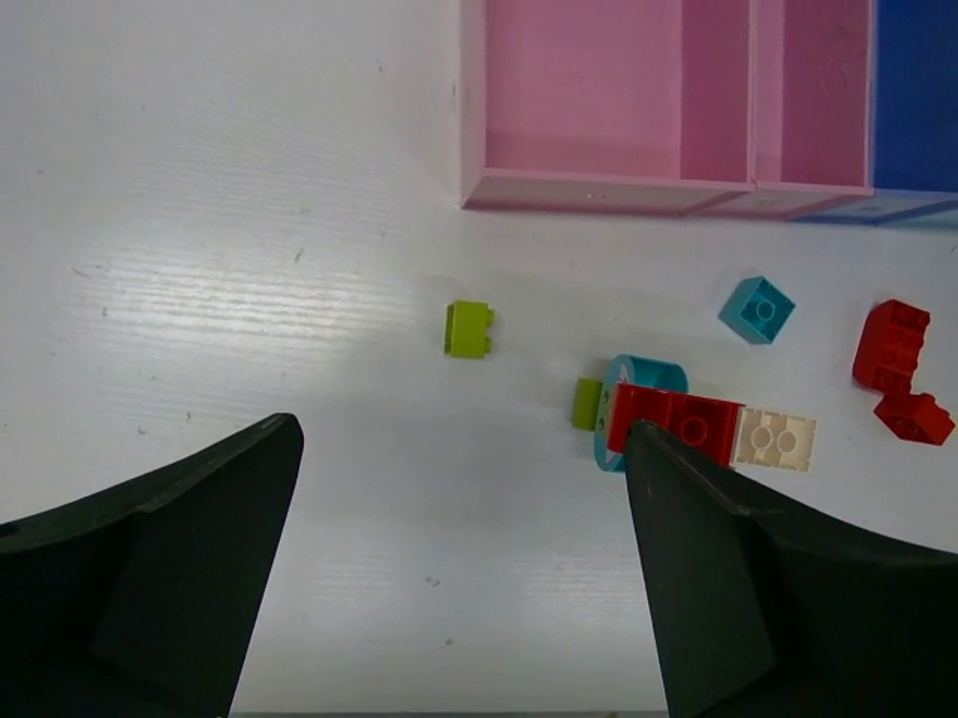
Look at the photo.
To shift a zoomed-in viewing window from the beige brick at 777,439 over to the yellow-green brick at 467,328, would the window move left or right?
left
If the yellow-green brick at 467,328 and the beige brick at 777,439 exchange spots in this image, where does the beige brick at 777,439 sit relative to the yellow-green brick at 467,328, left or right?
left
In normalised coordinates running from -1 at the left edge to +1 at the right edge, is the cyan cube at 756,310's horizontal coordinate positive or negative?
positive
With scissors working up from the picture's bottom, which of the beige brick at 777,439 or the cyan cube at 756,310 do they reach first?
the beige brick
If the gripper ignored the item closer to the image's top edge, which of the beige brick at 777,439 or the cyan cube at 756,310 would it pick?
the beige brick
